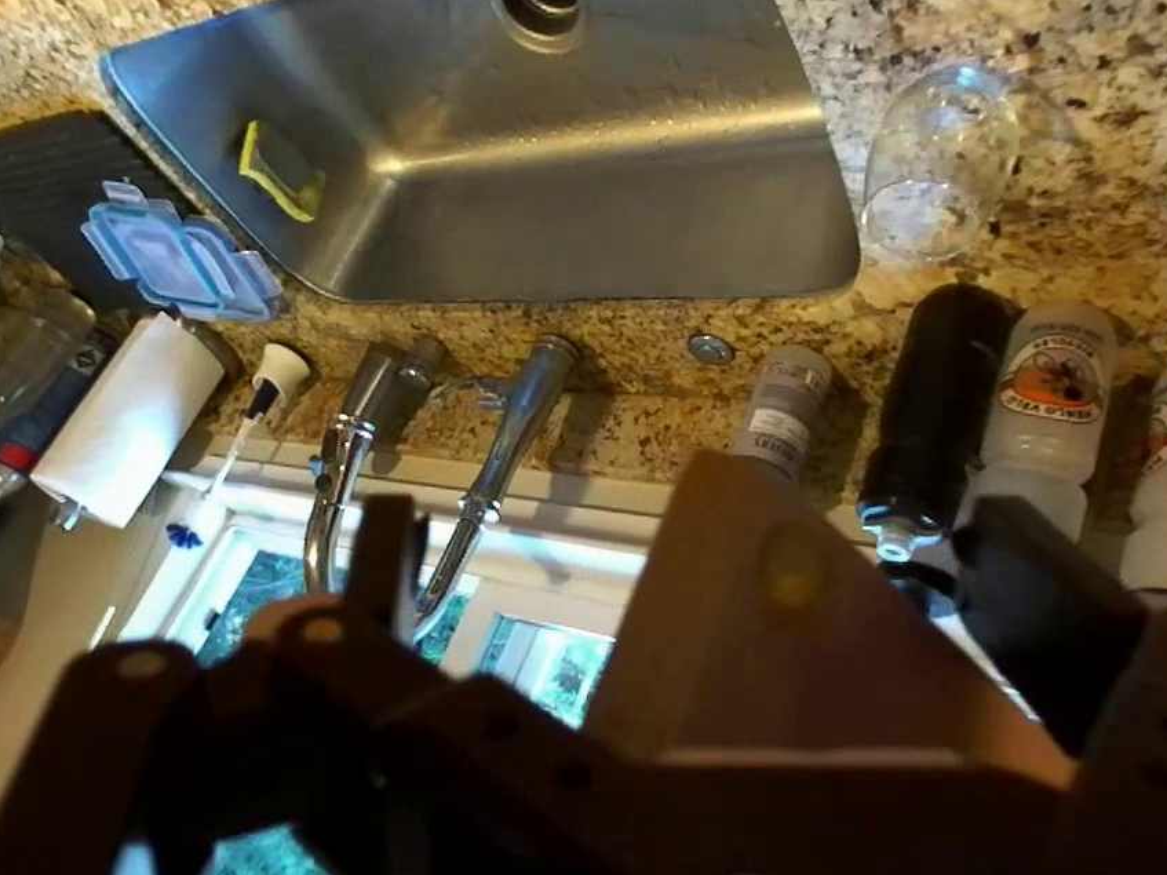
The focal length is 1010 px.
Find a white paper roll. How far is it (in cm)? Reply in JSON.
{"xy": [99, 467], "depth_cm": 139.2}
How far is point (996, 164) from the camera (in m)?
0.66
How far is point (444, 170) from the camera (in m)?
1.28
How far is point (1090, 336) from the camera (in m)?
0.73
